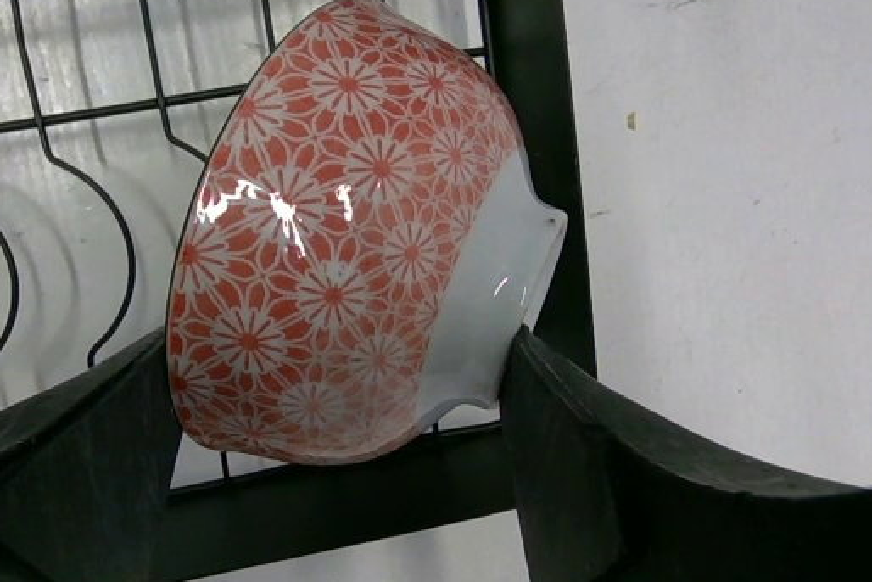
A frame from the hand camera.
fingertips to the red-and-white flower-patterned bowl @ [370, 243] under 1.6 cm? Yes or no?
no
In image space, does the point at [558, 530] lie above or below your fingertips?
below
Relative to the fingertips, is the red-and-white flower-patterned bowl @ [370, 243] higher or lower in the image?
higher
